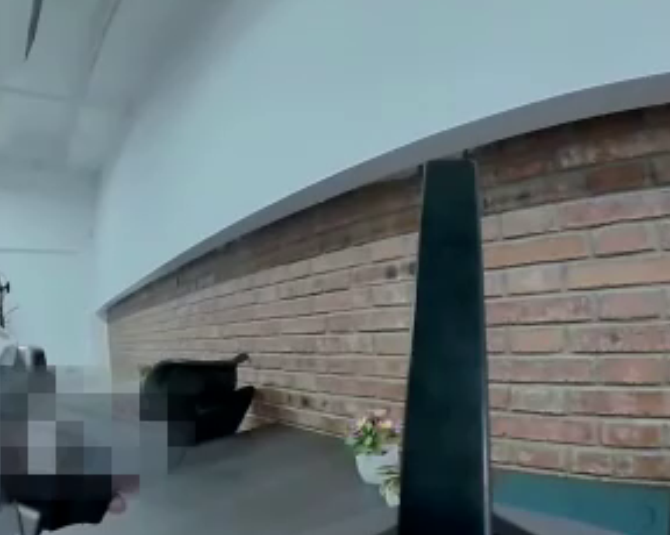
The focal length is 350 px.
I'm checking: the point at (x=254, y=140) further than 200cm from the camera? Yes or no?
no
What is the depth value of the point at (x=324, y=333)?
102.0cm
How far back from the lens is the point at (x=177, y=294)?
198.8cm
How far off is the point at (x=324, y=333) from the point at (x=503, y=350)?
54.1cm
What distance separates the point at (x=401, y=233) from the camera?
83.7cm
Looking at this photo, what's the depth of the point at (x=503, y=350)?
61.2cm
